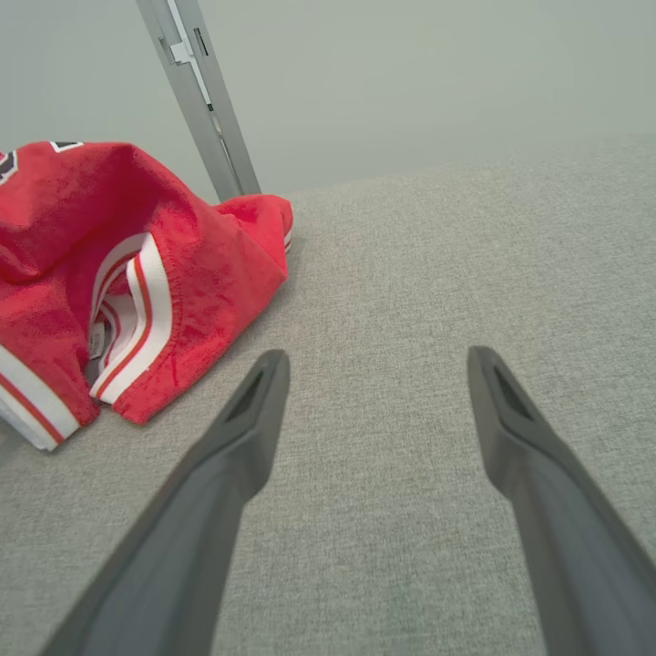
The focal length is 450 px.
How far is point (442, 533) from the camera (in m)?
0.166
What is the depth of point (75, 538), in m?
0.189
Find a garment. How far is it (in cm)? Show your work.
Location: (96, 251)
Opposite edges: (90, 421), (100, 143)
Apparent size = sqrt((100 - 90)^2 + (421 - 143)^2) = 278 px
Real size ≈ 14.0 cm
Depth = focal length * real size / apparent size = 450 * 14.0 / 278 = 22.7 cm
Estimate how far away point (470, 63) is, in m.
0.654
